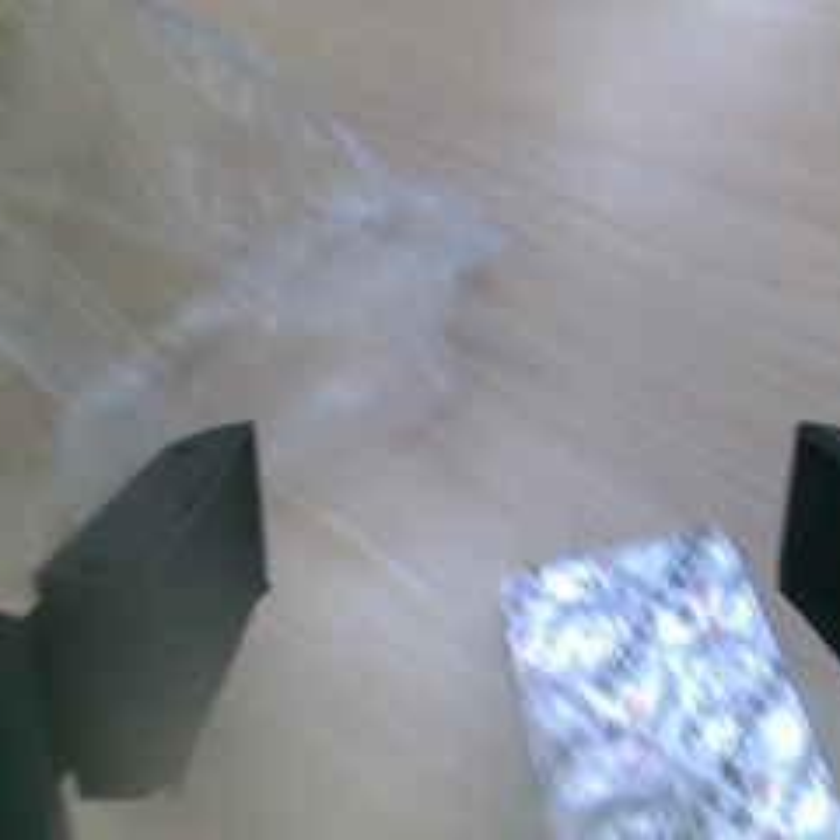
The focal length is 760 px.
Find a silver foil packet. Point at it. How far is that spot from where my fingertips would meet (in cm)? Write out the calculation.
Where the fingertips would meet: pixel (517, 463), depth ≈ 11.2 cm
Silver foil packet: pixel (670, 691), depth ≈ 16.4 cm
Forward = object depth - fingertip depth = 16.4 - 11.2 = 5.2 cm
Right of the fingertips ≈ 3.7 cm
Down from the fingertips ≈ 5.2 cm
Total distance = √(forward² + right² + down²) = √(5.2² + 3.7² + 5.2²) = 8.2 cm
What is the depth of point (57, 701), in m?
0.07
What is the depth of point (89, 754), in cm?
6.7
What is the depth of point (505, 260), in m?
0.26
